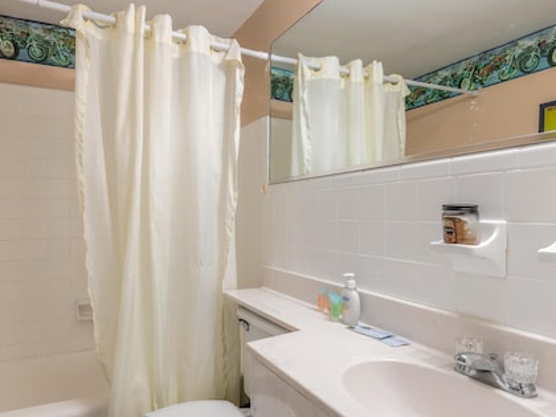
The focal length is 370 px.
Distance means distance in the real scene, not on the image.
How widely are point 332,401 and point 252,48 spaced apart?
1.86 meters

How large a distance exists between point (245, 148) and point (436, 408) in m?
1.52

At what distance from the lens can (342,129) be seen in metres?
1.47

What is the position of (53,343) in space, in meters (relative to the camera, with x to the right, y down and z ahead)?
(-1.38, 0.83, 2.12)

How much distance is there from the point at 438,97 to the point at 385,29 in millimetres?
372

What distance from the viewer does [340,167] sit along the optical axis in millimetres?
1424

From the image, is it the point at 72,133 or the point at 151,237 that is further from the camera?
the point at 72,133

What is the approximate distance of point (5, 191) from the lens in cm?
202

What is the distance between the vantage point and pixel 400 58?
1.25 m

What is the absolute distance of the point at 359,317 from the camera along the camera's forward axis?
1.21m

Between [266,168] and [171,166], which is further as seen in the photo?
[266,168]

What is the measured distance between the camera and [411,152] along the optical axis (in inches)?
44.7

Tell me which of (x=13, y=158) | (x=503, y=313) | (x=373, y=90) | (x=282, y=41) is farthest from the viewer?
(x=13, y=158)

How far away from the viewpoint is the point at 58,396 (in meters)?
1.99

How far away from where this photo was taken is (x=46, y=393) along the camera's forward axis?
198 cm

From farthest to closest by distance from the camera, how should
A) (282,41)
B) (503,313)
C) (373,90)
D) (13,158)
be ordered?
(13,158), (282,41), (373,90), (503,313)

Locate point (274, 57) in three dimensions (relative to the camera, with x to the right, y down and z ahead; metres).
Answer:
(-0.02, -0.72, 1.77)

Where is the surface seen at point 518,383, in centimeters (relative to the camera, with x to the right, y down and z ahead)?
(47, 35, 77)

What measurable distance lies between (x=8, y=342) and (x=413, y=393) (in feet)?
7.29

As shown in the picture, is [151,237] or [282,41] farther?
[282,41]

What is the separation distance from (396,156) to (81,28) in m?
1.23

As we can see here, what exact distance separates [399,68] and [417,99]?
153 millimetres

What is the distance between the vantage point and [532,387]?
0.77 meters
